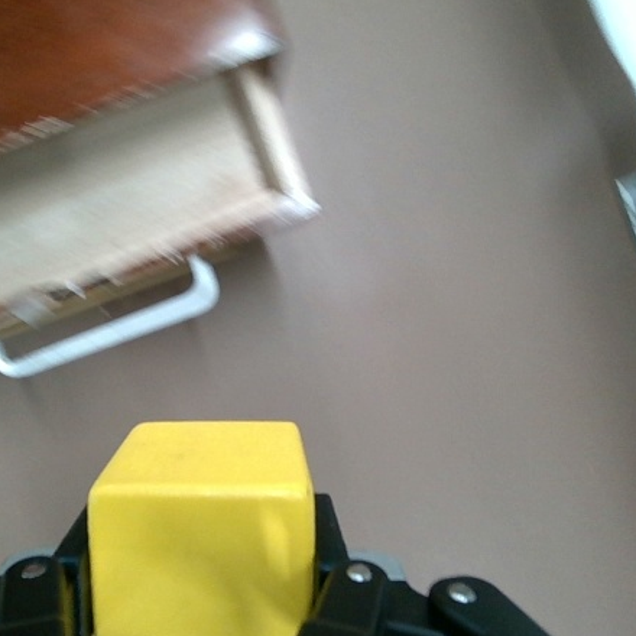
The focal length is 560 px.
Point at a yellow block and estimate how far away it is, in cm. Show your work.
Position in the image: (201, 505)
Endpoints: (90, 543), (314, 543)
Span in the image = 314 - 90 = 224 px
Actual span ~ 5.0 cm
Depth = focal length * actual span / span in the image = 560 * 5.0 / 224 = 12.5 cm
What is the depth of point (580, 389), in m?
0.559
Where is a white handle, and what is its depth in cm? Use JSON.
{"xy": [201, 295], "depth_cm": 40.5}
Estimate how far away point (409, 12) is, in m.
0.556
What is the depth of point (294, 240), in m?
0.553
